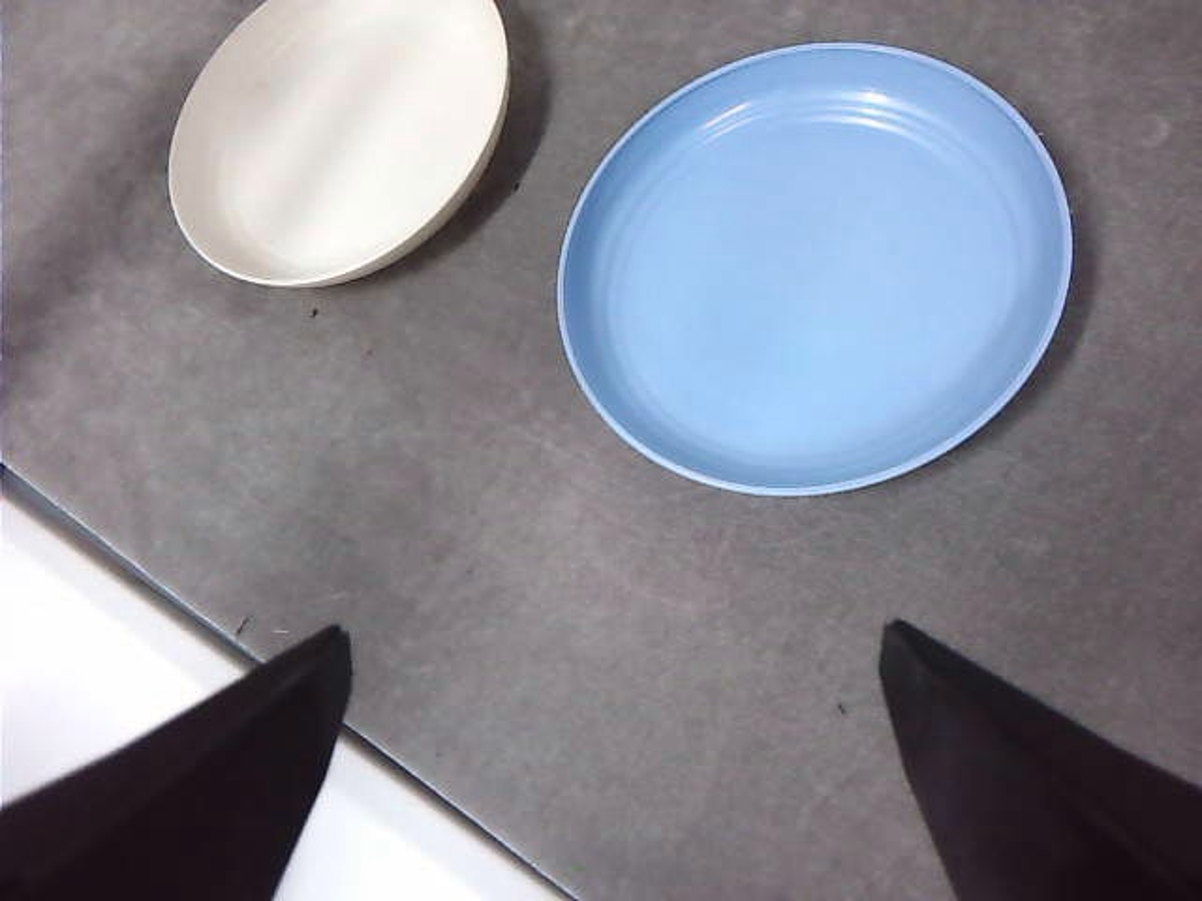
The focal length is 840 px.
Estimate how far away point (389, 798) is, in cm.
34.5
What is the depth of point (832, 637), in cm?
31.5
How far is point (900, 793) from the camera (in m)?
0.293
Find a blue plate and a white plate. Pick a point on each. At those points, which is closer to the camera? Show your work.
Blue plate: at (817, 263), depth ≈ 35.7 cm
White plate: at (340, 132), depth ≈ 45.7 cm
Compare the depths: 35.7 < 45.7
Answer: blue plate
